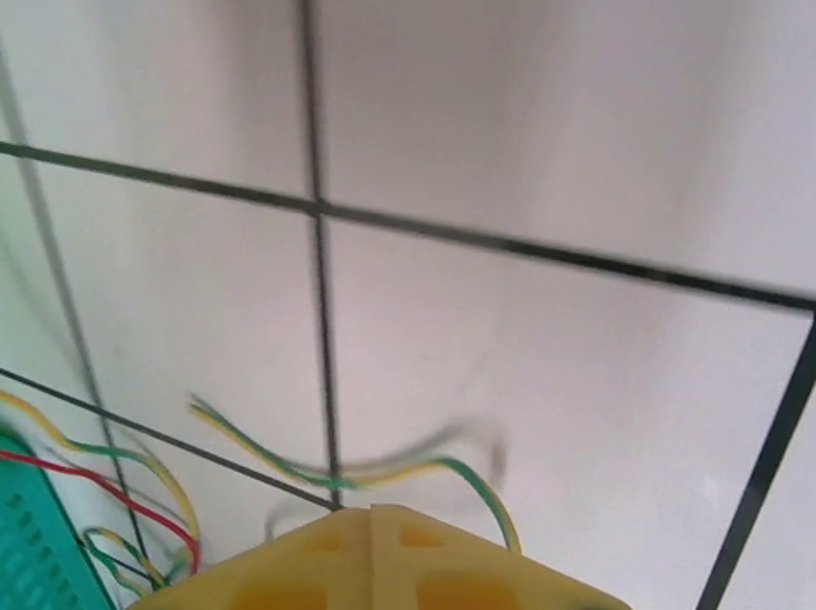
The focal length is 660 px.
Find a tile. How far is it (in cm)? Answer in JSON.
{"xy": [629, 394], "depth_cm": 13.5}
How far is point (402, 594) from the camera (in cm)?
6.7
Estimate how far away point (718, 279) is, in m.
0.116
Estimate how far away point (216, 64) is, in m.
0.144
